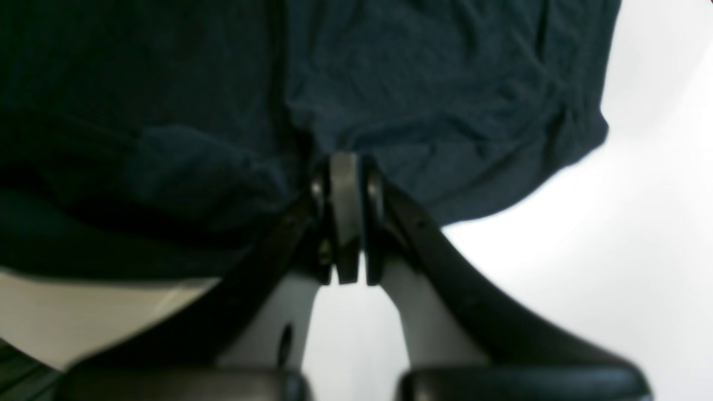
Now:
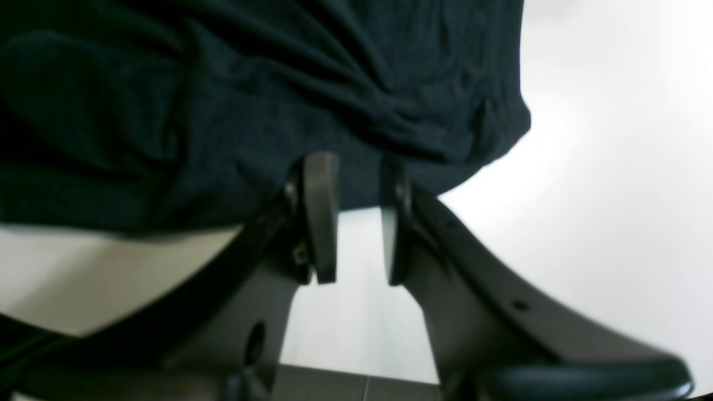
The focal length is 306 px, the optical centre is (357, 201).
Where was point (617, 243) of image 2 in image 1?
[669, 364]
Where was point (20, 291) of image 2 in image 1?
hidden
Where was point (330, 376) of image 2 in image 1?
out of view
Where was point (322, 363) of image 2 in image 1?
out of view
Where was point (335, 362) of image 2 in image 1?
out of view
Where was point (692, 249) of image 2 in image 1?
out of view
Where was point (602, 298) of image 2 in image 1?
out of view
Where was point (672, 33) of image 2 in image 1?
out of view
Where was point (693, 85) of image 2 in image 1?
out of view
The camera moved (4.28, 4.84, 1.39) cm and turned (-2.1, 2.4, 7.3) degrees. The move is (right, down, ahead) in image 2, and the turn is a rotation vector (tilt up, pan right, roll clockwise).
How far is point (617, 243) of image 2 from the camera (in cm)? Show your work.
Match in image 1: (669, 364)
Lens distortion: too large to triangulate
Depth ≈ 20.5 cm
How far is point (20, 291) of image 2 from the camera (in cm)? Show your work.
Match in image 1: hidden, so can't triangulate
Depth ≈ 14.1 cm
